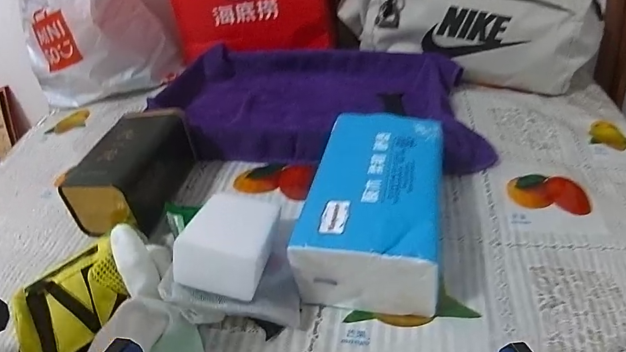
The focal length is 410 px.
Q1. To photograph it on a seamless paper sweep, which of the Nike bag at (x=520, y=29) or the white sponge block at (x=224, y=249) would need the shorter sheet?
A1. The white sponge block.

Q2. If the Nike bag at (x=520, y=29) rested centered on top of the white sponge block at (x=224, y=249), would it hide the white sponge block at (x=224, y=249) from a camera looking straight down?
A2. Yes.

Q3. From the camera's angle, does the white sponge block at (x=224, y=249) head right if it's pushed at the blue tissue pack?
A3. Yes.

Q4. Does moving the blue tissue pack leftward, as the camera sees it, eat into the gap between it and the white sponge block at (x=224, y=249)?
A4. Yes.

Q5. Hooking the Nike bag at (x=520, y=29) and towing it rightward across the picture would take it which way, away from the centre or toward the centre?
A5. Away from the centre.

